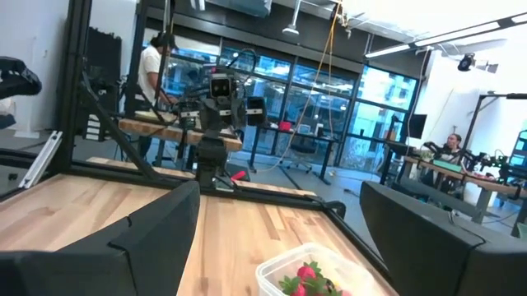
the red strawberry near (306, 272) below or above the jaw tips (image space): below
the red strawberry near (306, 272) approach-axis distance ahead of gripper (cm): 23.2
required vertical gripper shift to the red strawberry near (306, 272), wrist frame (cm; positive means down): 28.4
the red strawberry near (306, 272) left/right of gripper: right
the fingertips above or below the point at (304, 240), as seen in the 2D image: above
